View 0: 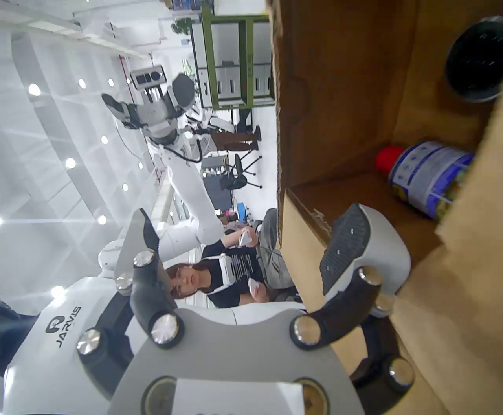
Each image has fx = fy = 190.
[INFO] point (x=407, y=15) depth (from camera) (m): 0.172
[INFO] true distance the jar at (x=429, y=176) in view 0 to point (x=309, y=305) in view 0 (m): 0.187
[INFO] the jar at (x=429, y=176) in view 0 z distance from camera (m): 0.150
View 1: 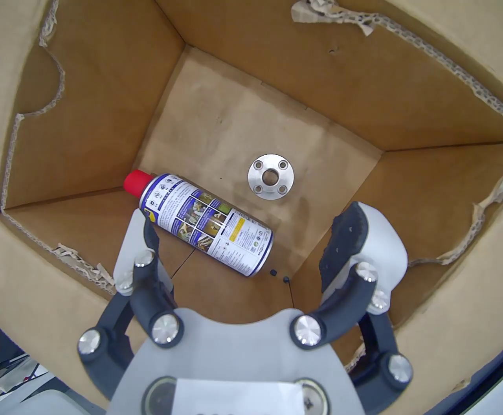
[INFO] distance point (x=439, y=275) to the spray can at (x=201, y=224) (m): 0.199
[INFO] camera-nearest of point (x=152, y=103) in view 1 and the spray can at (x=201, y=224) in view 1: spray can at (x=201, y=224) in view 1
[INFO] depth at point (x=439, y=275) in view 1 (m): 0.104
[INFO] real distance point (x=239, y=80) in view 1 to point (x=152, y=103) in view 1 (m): 0.116
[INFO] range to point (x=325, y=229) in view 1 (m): 0.255
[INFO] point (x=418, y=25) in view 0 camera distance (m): 0.173
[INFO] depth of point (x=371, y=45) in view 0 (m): 0.185
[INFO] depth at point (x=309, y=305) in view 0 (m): 0.226
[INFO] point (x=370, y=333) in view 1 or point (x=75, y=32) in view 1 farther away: point (x=75, y=32) in view 1
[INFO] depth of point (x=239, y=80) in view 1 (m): 0.235
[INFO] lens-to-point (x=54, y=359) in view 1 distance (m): 0.148
